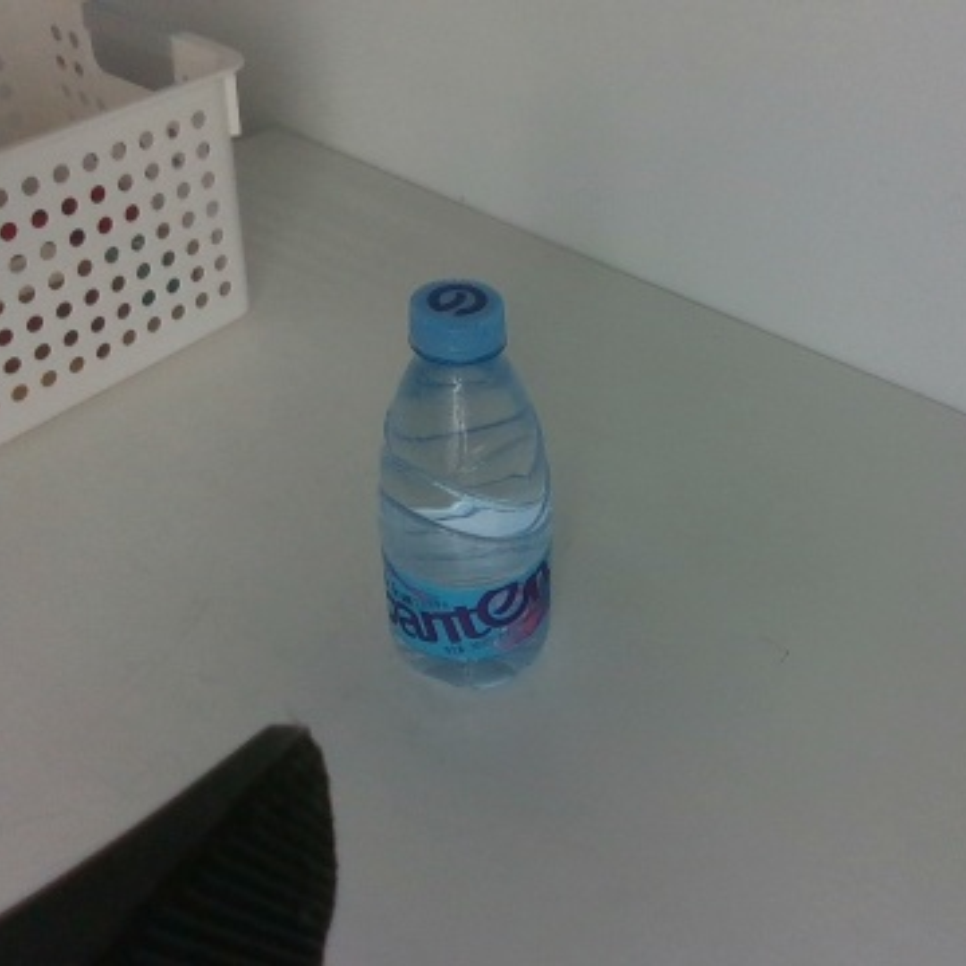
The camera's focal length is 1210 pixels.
grip width for the bottle located at 468,497:
6 centimetres
farther from viewpoint the bottle located at 468,497 vs the dustbin located at 12,269:
the dustbin
